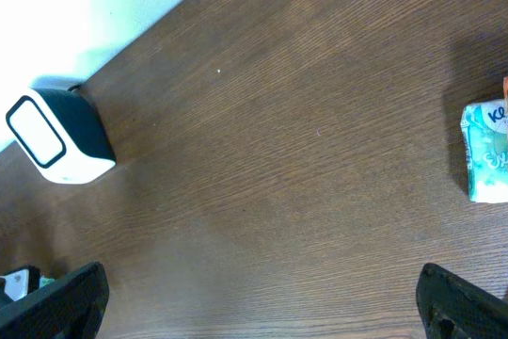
Do I correct left or right to get aligned with the green packet? Tell me briefly. -> From what I can see, right.
Along the direction of approach, how far does the green packet lie ahead of the tips? Tell me briefly. -> 124mm along the approach axis.
